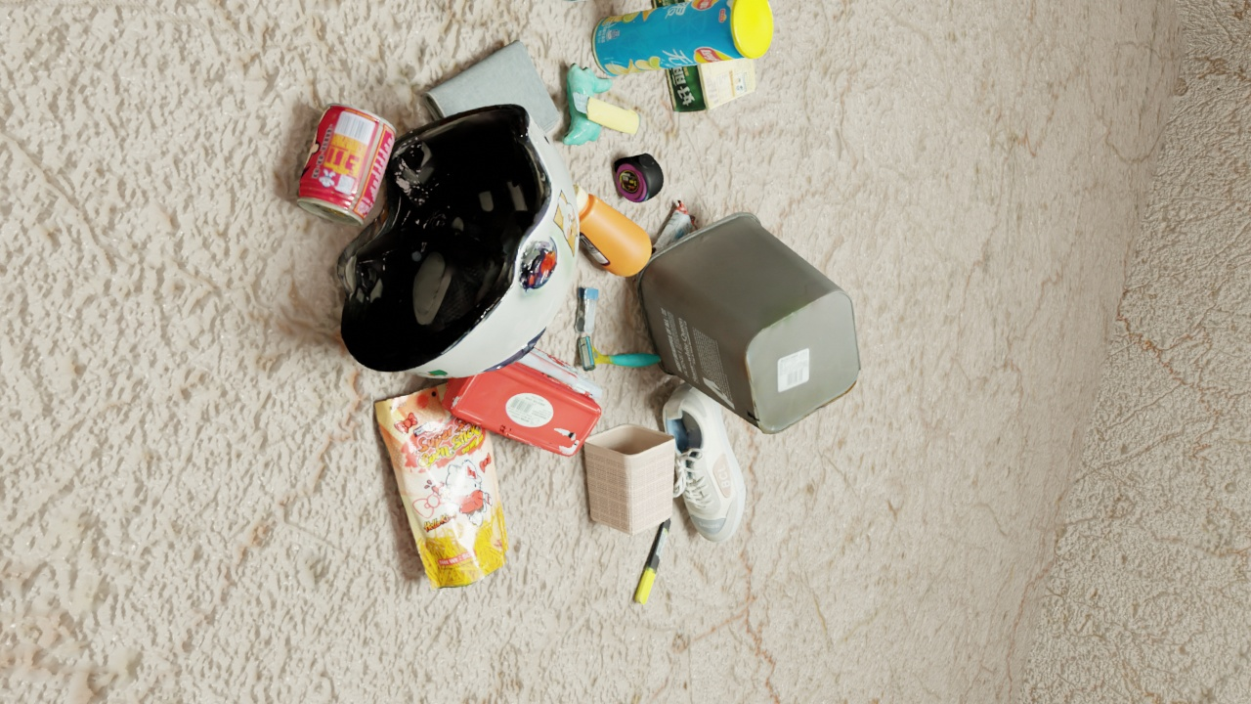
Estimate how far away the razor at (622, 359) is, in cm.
113.0
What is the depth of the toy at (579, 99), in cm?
104.1
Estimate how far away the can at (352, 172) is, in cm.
81.1
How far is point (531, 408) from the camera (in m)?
0.934
